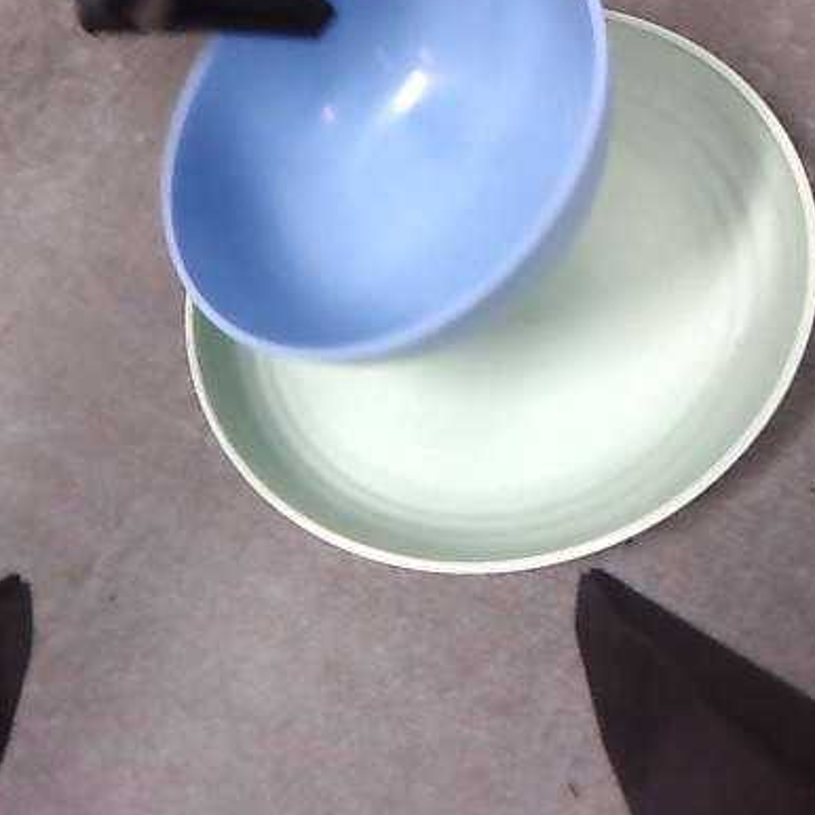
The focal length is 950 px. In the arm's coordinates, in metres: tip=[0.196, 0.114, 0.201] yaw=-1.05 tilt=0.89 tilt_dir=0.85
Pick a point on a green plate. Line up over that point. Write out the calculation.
Green plate: pixel (537, 440)
Where the gripper would land: (530, 736)
Offset right in the image ~ 0.013 m
Offset up in the image ~ 0.086 m
Image right, in the arm's axes = (cos(yaw), sin(yaw)) = (cos(-1.05), sin(-1.05)) = (0.498, -0.867)
Image up, in the arm's axes = (-sin(yaw), cos(yaw)) = (0.867, 0.498)
Move = offset right * image right + offset up * image up = 0.013 * (0.498, -0.867) + 0.086 * (0.867, 0.498) = (0.081, 0.032) m
Target = tip + move = (0.196, 0.114) + (0.081, 0.032) = (0.277, 0.146) m
Length of the move = sqrt(0.081**2 + 0.032**2) = 0.087 m
Lined up before the move (within 0.02 m)? 0.087 >= 0.02, so no
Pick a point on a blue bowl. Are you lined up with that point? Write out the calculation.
Blue bowl: pixel (378, 178)
Where the gripper would land: (530, 736)
Offset right in the image ~ -0.024 m
Offset up in the image ~ 0.165 m
Image right, in the arm's axes = (cos(yaw), sin(yaw)) = (cos(-1.05), sin(-1.05)) = (0.498, -0.867)
Image up, in the arm's axes = (-sin(yaw), cos(yaw)) = (0.867, 0.498)
Move = offset right * image right + offset up * image up = -0.024 * (0.498, -0.867) + 0.165 * (0.867, 0.498) = (0.131, 0.103) m
Target = tip + move = (0.196, 0.114) + (0.131, 0.103) = (0.327, 0.217) m
Length of the move = sqrt(0.131**2 + 0.103**2) = 0.167 m
Lined up (within 0.02 m)? 0.167 >= 0.02, so no
